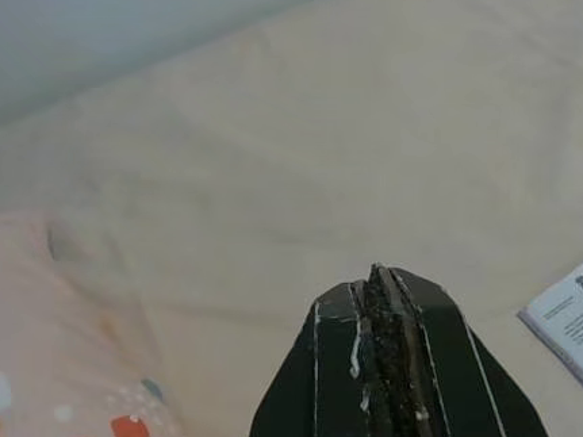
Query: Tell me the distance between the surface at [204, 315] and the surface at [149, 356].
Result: About 5cm apart.
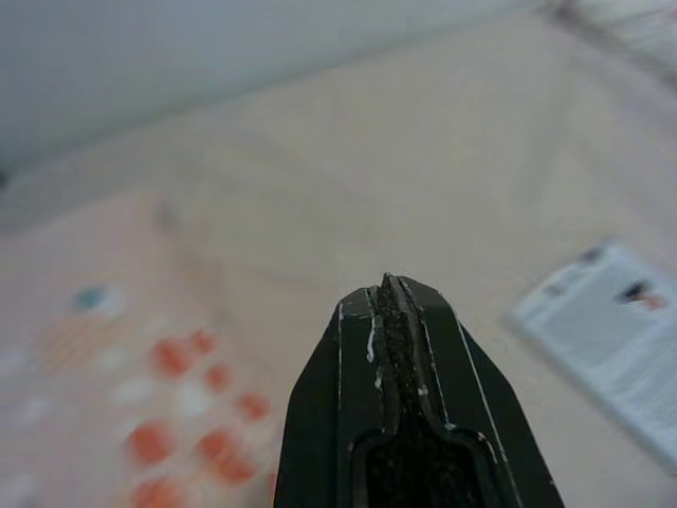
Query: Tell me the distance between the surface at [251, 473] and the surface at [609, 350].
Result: About 31cm apart.
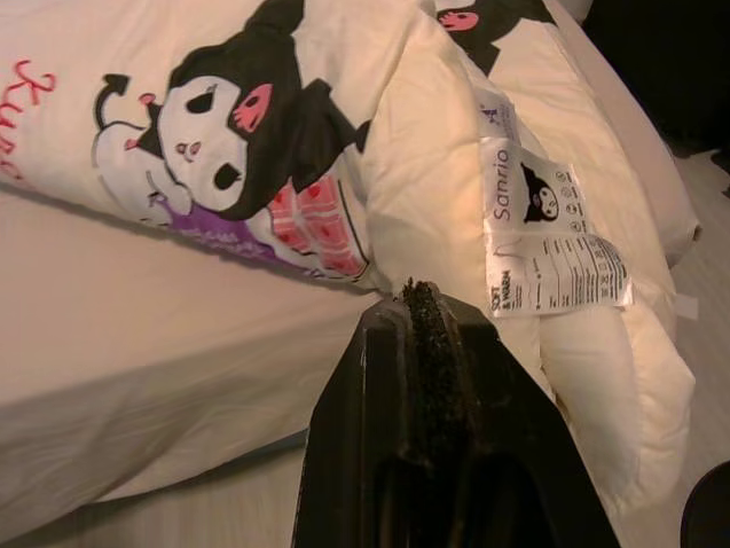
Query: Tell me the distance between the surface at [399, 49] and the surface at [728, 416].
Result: About 88cm apart.
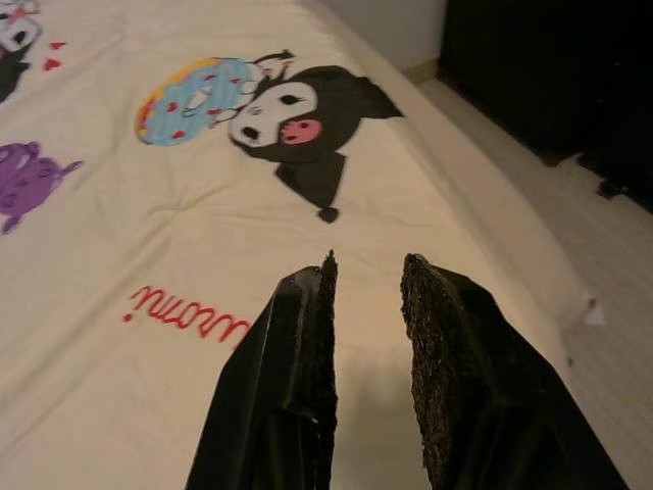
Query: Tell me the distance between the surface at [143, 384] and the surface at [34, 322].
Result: About 10cm apart.
